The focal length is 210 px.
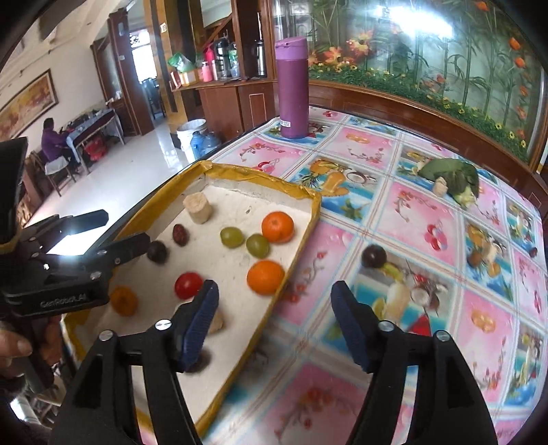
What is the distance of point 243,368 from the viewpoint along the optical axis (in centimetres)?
15.0

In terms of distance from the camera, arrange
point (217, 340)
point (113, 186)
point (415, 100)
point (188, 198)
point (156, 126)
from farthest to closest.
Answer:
point (156, 126)
point (113, 186)
point (415, 100)
point (188, 198)
point (217, 340)

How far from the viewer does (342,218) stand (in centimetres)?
25.5

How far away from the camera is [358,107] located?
0.99m

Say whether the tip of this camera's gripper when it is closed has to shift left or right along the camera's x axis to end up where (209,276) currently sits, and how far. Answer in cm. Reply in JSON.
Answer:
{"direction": "left", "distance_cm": 6.7}

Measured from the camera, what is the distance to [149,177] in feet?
6.02

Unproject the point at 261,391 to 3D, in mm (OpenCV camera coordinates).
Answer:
(-9, 134, 136)

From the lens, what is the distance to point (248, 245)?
0.22m

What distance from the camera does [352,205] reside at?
269 mm

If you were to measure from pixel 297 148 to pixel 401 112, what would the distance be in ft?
3.02

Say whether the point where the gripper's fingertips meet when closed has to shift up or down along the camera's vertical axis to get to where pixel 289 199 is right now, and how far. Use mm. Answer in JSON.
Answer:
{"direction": "up", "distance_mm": 73}

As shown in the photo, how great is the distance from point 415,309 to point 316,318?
10.5cm

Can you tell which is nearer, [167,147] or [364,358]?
[364,358]

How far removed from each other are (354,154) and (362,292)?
10.83 inches

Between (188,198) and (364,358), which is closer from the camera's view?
(364,358)

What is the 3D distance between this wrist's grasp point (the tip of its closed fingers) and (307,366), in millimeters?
87

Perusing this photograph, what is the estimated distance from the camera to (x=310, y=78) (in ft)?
3.40

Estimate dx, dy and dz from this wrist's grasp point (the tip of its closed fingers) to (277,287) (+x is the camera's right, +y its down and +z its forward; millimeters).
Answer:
(4, 14, 45)

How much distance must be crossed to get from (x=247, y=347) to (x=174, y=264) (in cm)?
13.9

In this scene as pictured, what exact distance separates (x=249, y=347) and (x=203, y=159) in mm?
340

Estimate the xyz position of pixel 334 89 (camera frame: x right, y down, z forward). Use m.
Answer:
(0.357, -0.798, 0.980)

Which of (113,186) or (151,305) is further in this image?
(113,186)

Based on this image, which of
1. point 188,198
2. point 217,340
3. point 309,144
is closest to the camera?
point 217,340

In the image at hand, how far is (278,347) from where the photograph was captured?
0.16 metres

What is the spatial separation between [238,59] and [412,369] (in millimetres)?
1700

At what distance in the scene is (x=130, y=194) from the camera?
1676mm

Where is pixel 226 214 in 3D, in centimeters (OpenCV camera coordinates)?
(-6.0, -1.8, 27.0)
